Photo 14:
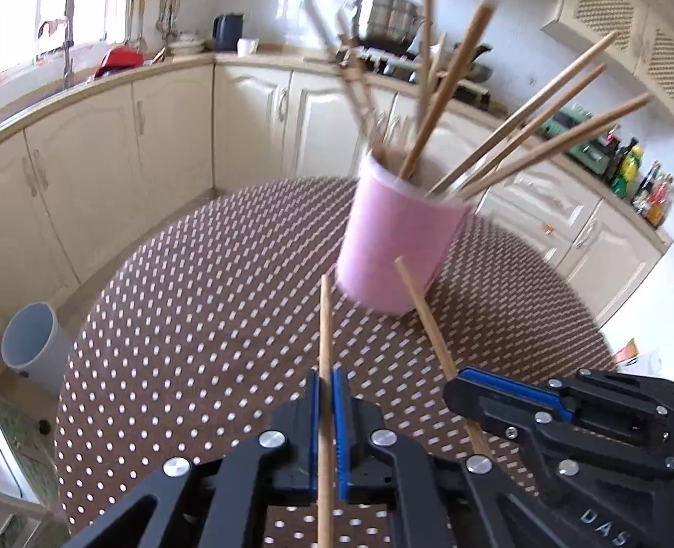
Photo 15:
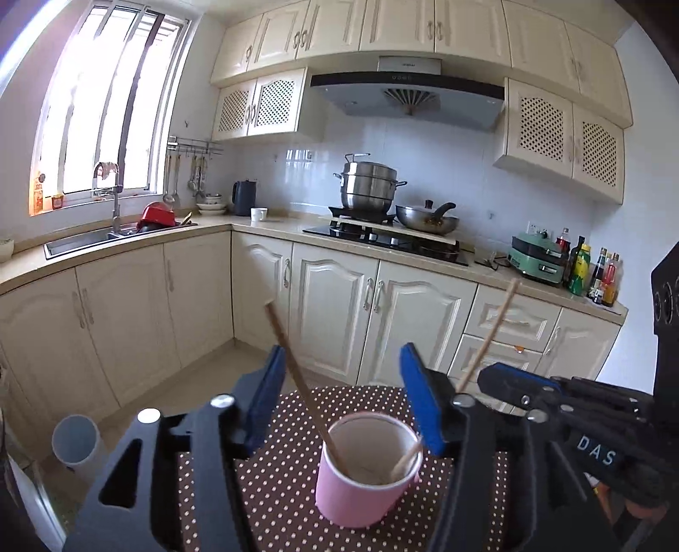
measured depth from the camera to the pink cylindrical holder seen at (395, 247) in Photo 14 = 197 millimetres
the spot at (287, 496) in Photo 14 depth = 60 millimetres
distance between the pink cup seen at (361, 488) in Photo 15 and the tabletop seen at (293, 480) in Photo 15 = 133 millimetres
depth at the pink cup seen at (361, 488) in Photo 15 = 140 millimetres
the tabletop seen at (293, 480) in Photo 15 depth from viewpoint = 227 millimetres
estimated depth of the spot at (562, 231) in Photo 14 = 905 millimetres
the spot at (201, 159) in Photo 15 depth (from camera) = 1495 millimetres
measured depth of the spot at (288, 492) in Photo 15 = 209 millimetres
